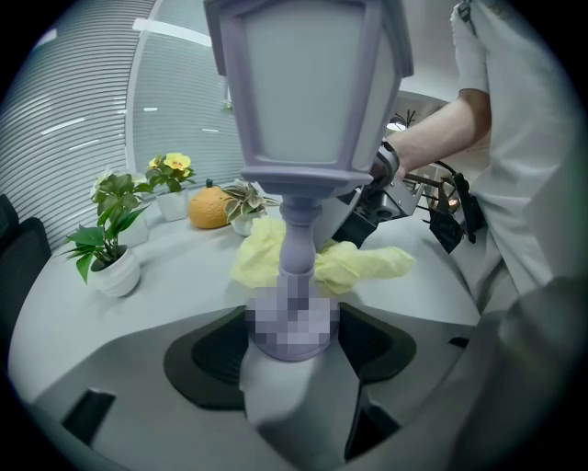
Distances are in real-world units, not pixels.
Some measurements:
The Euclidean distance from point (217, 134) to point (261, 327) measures 985 mm.
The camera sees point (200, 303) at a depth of 111 mm.
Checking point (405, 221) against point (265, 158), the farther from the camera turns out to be point (405, 221).
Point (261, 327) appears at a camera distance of 77 mm.
